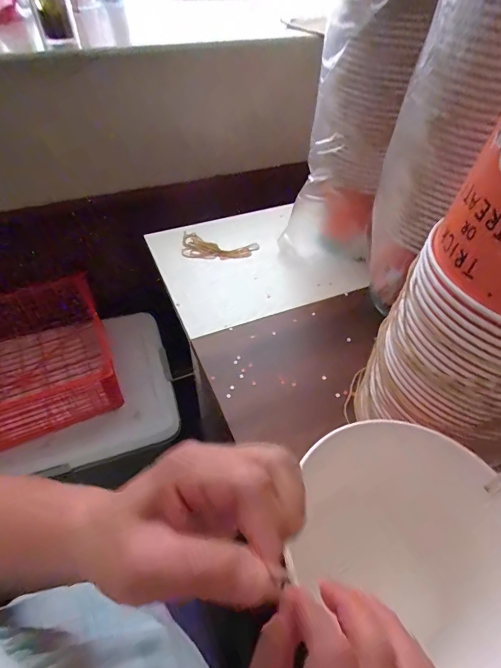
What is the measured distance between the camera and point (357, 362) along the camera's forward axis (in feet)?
1.647

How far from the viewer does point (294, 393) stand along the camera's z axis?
47.5 cm

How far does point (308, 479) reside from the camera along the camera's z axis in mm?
324

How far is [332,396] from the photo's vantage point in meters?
0.475

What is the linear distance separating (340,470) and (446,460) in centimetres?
8.2

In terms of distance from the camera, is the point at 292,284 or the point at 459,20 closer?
the point at 459,20

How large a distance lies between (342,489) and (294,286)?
0.361 metres

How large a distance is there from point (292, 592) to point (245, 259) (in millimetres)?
533

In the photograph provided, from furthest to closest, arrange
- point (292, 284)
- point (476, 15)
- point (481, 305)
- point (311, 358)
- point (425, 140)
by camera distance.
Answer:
point (292, 284)
point (311, 358)
point (425, 140)
point (476, 15)
point (481, 305)

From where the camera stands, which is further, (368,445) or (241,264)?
(241,264)

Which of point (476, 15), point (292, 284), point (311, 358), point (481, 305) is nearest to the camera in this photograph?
point (481, 305)

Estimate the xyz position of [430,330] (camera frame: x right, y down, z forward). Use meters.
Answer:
(0.144, -0.003, 0.300)

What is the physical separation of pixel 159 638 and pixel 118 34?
2.311m

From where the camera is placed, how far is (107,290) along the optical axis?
56.4 cm

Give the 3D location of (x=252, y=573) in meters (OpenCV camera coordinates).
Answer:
(0.001, 0.094, 0.147)

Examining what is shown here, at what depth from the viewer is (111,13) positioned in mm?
1581

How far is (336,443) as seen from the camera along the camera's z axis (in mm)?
319

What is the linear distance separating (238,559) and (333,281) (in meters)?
0.524

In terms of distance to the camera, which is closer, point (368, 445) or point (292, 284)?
point (368, 445)

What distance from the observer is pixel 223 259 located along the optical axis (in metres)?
0.662

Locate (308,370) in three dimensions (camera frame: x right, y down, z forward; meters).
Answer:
(0.077, 0.048, 0.496)

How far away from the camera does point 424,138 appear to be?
0.394 m

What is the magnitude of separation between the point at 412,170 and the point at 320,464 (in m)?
0.335
